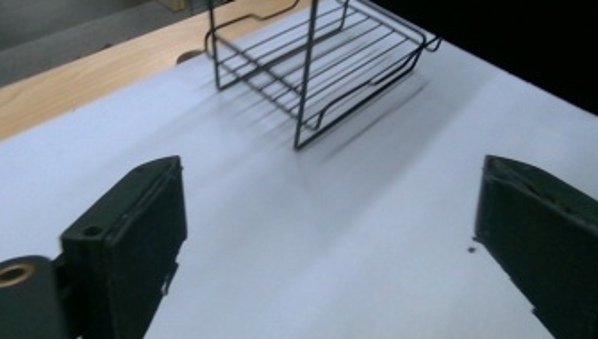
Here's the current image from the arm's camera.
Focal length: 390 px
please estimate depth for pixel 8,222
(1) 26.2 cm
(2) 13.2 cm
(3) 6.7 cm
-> 1
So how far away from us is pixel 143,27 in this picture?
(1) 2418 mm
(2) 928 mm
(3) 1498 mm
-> 3
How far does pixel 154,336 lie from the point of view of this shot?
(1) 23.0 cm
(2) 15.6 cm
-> 1
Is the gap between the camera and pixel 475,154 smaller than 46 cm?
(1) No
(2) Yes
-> 2
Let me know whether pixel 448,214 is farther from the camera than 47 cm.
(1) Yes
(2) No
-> 2
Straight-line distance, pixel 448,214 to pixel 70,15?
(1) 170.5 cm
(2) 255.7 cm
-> 1
